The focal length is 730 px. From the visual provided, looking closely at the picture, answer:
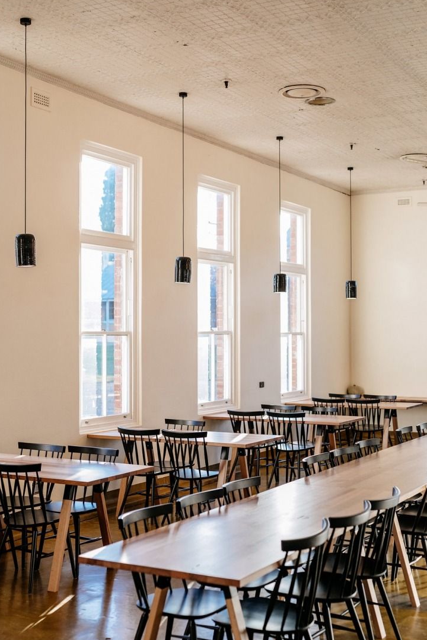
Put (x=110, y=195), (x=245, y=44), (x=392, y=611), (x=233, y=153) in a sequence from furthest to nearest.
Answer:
(x=233, y=153), (x=110, y=195), (x=245, y=44), (x=392, y=611)

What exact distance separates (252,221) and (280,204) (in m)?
0.80

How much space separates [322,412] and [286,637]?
187 inches

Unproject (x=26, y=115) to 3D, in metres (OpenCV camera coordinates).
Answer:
(-1.49, -1.64, 5.83)

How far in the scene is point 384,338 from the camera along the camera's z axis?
435 inches

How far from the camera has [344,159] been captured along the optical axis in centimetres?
923

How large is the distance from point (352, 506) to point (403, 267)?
26.0 feet

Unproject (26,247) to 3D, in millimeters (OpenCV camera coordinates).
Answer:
(-1335, -518, 5207)

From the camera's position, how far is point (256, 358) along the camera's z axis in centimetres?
891

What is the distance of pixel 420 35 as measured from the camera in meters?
5.27

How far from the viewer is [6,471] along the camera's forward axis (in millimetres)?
4319

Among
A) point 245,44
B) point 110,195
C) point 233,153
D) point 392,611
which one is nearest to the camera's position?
point 392,611

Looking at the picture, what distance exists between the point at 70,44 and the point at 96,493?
327 centimetres

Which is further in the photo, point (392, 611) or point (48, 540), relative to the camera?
point (48, 540)

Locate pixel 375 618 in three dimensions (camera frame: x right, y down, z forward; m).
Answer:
(0.80, 1.49, 3.64)

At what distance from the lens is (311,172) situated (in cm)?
999

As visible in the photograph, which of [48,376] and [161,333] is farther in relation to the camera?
[161,333]

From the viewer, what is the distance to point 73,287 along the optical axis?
6271 mm

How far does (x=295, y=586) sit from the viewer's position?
3.26m

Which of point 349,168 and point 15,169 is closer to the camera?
point 15,169

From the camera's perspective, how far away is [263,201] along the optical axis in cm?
909

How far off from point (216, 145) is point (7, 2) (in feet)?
12.2

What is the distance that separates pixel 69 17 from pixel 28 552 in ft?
11.7
